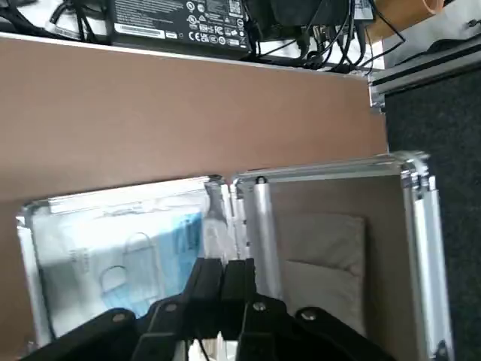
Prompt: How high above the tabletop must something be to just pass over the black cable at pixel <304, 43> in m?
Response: Roughly 0.040 m

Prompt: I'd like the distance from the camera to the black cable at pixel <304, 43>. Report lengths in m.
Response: Roughly 0.455 m

